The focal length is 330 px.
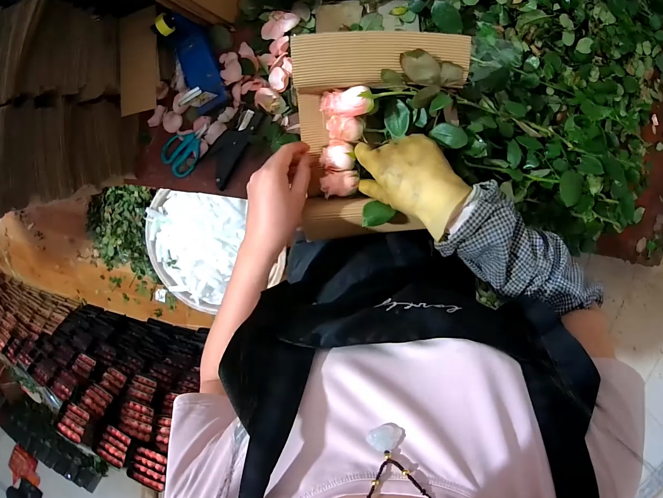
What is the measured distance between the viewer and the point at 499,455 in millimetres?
161

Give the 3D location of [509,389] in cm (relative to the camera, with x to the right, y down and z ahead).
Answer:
(12.2, 10.2, 19.1)

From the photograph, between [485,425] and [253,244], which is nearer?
[485,425]

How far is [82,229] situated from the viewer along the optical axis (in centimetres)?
157.1

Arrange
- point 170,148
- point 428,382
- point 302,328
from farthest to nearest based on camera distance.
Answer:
1. point 170,148
2. point 302,328
3. point 428,382

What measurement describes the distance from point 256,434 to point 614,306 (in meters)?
1.163

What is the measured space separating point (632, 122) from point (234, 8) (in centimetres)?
82.4

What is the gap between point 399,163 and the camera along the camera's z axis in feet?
1.114

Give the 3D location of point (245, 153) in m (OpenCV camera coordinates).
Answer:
(-0.155, -0.167, 0.552)

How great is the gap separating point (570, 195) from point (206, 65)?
0.654 meters

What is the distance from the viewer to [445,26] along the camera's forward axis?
403 mm

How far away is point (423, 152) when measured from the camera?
0.339m

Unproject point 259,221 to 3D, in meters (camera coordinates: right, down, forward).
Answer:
(-0.082, -0.031, 0.364)

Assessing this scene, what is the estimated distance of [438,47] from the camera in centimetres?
31.0

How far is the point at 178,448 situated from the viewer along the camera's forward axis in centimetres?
22.6

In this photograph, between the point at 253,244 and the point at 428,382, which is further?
the point at 253,244

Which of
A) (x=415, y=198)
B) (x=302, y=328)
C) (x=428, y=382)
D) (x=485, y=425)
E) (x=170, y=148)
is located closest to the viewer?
(x=485, y=425)

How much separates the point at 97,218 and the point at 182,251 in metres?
0.866

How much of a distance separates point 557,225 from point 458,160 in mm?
250

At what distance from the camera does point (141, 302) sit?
1.714 meters

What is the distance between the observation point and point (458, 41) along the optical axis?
306mm

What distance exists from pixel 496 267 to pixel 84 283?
2250mm
